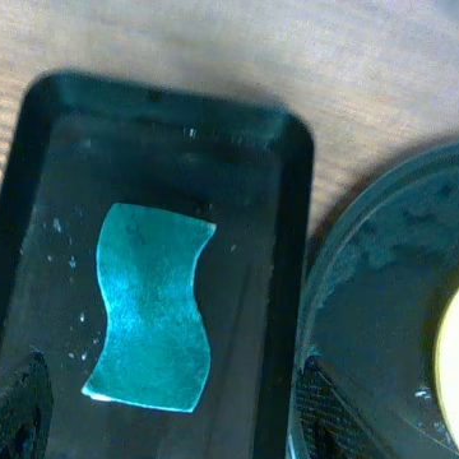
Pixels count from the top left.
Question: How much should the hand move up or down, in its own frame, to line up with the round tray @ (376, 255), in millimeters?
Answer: Down: 71mm

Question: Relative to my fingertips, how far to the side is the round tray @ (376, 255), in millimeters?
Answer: Right: 141mm

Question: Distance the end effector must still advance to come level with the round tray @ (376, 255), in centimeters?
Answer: 18.1cm

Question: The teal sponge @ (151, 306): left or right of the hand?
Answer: Left

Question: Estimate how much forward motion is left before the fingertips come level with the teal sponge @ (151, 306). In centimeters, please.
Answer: 12.6cm

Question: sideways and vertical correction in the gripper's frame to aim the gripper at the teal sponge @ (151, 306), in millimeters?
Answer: Left: 14mm / down: 74mm

